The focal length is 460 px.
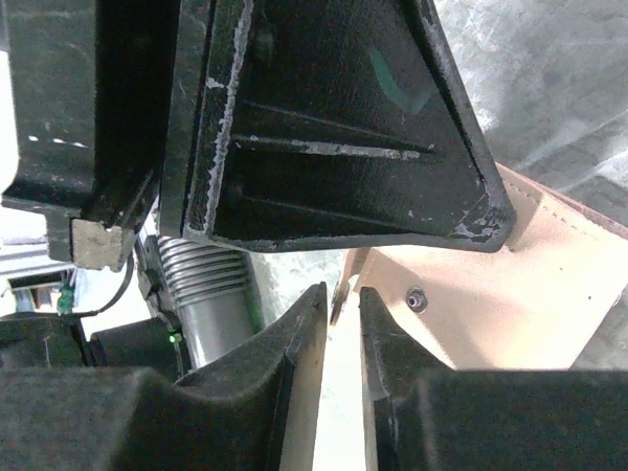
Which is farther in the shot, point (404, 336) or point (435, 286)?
point (435, 286)

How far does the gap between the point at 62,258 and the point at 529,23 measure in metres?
0.13

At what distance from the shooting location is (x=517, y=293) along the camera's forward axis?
0.398 ft

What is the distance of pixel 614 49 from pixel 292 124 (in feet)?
0.30

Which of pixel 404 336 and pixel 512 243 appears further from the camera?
pixel 512 243

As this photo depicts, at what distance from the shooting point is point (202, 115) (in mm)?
76

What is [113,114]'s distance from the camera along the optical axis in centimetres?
6.8

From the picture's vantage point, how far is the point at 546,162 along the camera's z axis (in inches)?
5.12

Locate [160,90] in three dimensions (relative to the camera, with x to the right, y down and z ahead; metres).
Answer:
(-0.026, -0.024, 0.079)

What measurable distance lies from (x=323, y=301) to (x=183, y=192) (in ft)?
0.21

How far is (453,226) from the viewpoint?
113mm

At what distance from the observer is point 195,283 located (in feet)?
0.89

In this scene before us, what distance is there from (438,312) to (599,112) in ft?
0.24

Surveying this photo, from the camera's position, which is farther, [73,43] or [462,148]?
[462,148]

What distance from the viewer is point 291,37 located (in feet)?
0.27

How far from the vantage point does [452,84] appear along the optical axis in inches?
3.42

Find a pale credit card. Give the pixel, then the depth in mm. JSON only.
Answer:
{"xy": [503, 292], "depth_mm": 125}

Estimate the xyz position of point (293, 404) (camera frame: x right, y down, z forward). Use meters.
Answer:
(-0.003, 0.029, 0.078)
